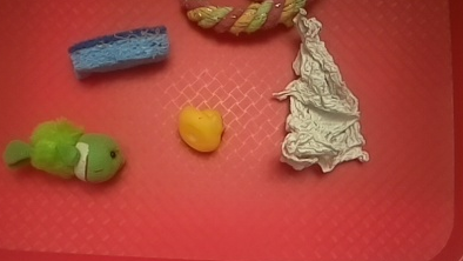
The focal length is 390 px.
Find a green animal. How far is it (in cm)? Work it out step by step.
Pixel: (59, 148)
Endpoints: (30, 141), (123, 161)
Size in pixels = sqrt((123 - 30)^2 + (161 - 141)^2) = 95 px
True size ≈ 6.2 cm
Distance from the camera = focal length * true size / size in pixels = 390 * 6.2 / 95 = 25.5 cm
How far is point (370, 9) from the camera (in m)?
0.290
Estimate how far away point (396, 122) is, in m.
0.285
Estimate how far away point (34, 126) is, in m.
0.289
